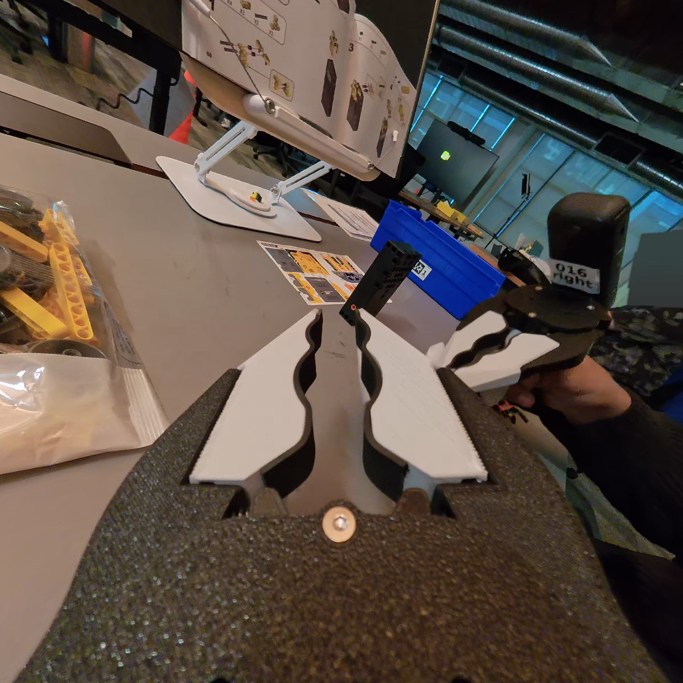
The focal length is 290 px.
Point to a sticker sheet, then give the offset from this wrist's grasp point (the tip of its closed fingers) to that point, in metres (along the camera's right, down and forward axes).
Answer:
(314, 273), offset (-0.038, -0.080, 0.248)

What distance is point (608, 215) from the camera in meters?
0.187

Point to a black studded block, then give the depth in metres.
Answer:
(384, 277), 0.312 metres

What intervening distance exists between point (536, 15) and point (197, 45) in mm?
5673

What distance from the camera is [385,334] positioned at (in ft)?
0.371

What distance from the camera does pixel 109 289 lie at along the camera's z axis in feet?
0.675

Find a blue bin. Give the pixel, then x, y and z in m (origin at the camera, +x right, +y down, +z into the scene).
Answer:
(436, 255), at (0.193, -0.176, 0.583)

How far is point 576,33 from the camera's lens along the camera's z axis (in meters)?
3.355

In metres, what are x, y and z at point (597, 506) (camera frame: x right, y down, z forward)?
(1.607, 1.035, 1.799)

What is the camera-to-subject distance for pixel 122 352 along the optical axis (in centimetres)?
16.9

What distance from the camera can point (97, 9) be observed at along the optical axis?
42.32 inches

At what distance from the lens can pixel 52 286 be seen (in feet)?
0.519

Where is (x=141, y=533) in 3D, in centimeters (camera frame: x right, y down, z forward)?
(-3.8, 3.6, 5.4)

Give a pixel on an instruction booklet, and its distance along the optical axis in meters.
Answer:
[295, 55], 0.283 meters

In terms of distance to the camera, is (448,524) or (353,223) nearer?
(448,524)

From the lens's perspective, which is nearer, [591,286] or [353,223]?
[591,286]

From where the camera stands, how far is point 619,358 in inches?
55.00

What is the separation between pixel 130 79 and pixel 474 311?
185.03 inches

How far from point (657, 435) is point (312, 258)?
1.442 feet

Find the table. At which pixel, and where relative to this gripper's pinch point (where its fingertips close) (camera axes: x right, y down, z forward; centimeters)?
(185,277), offset (-14.0, -4.3, 10.3)

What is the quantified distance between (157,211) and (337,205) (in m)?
0.565

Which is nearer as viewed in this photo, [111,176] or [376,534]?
[376,534]

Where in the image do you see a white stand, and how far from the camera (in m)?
(236, 210), 0.410 m
